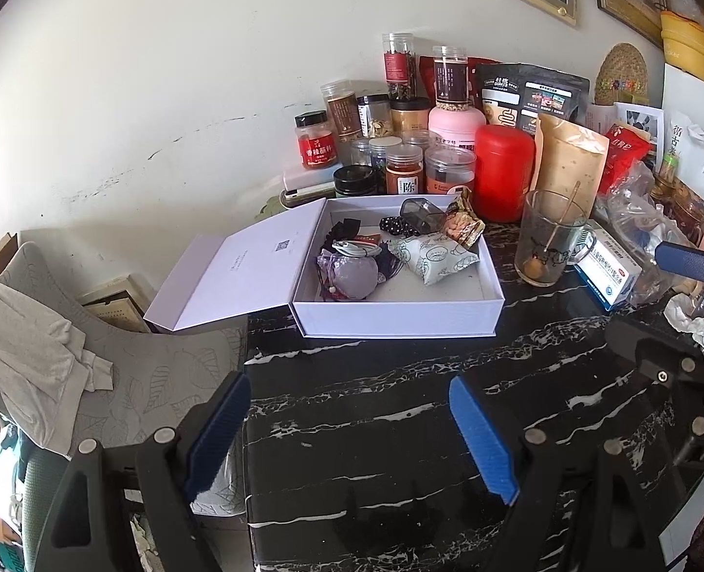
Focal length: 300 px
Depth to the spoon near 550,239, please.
11.8 inches

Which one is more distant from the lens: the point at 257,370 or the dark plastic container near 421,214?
the dark plastic container near 421,214

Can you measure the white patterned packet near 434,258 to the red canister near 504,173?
8.2 inches

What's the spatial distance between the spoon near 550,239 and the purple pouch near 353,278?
9.8 inches

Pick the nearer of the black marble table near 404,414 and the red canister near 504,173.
the black marble table

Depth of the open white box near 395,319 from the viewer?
12.4 inches

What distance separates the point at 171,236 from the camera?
25.1 inches

